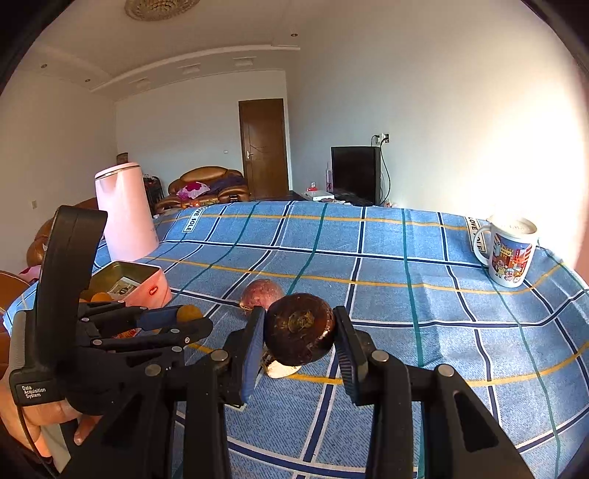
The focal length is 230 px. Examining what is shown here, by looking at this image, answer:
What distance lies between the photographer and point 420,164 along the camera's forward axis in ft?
4.012

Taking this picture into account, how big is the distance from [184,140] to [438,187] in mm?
4173

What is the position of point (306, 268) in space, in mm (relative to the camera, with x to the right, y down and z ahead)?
(14, 23, 342)

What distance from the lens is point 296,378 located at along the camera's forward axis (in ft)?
0.564

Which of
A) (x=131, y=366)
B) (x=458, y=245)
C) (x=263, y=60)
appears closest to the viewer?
(x=131, y=366)

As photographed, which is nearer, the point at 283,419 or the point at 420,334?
the point at 283,419

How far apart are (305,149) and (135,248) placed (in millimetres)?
3382

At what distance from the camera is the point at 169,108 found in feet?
10.276

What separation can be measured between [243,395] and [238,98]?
4703 millimetres

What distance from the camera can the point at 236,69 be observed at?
10.223 feet

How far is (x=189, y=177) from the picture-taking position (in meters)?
3.411

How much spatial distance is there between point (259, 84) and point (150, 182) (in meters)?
2.780

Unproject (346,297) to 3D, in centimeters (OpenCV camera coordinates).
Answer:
(6.0, 5.4, 27.1)

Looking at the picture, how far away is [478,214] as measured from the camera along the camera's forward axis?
0.885 meters

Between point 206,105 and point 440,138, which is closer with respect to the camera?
point 440,138

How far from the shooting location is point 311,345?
0.321 feet

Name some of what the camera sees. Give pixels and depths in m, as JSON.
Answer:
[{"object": "dark brown round fruit", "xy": [300, 328], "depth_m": 0.103}]

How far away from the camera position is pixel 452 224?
1.159 feet
